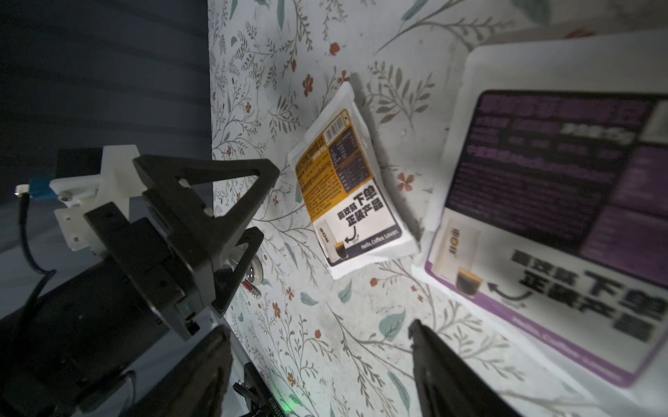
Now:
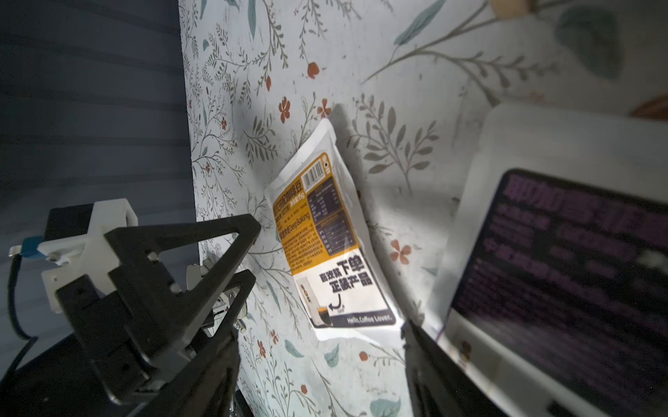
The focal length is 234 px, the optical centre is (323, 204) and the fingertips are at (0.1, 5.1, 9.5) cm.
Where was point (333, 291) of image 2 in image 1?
[349, 225]
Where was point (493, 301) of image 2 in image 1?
[474, 190]
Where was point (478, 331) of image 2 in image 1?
[464, 217]
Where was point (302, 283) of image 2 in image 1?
[321, 226]
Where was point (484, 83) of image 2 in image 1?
[466, 40]
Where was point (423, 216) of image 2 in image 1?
[423, 148]
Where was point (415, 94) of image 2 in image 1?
[417, 55]
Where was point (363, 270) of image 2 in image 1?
[375, 196]
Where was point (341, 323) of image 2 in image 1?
[355, 252]
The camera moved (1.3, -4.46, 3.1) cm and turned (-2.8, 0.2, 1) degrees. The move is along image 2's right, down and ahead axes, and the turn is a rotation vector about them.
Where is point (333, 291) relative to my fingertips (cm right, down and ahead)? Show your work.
Match in image 1: (349, 225)
Lens distortion: small
Without the rotation = (349, 225) rotated by (2.8, -0.2, -1) degrees = (348, 213)
Parallax in y = 213 − 291 = -78 px
Pixels from centre = 213 − 204 = 9 px
Depth = (focal length × move down − pixels from centre × move ahead) ÷ parallax = (234 × (-4.46) − 9 × 3.1) ÷ (-78) = (-1043.64 − 27.9) ÷ (-78) = -1071.54 ÷ (-78) = 13.7 cm
Right of the camera ≈ 0.6 cm
Down from the camera ≈ 4.7 cm
Offset = (right, down, depth) − fingertips = (0.6, 4.7, 13.7) − (0.1, 5.1, 9.5) = (0.5, -0.4, 4.2) cm
Between the fingers? no
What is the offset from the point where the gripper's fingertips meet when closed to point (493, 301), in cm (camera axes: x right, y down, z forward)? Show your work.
Match in image 1: (474, 190)
Lens distortion: small
Without the rotation = (474, 190) rotated by (2.8, -0.2, -1) degrees = (473, 176)
Parallax in y = 176 − 301 = -125 px
Pixels from centre = 176 − 204 = -28 px
Depth = (focal length × move down − pixels from centre × move ahead) ÷ parallax = (234 × (-4.46) − (-28) × 3.1) ÷ (-125) = (-1043.64 − (-86.8)) ÷ (-125) = -956.84 ÷ (-125) = 7.7 cm
Right of the camera ≈ 5.6 cm
Down from the camera ≈ 3.0 cm
Offset = (right, down, depth) − fingertips = (5.6, 3.0, 7.7) − (0.1, 5.1, 9.5) = (5.5, -2.1, -1.8) cm
Between the fingers? no
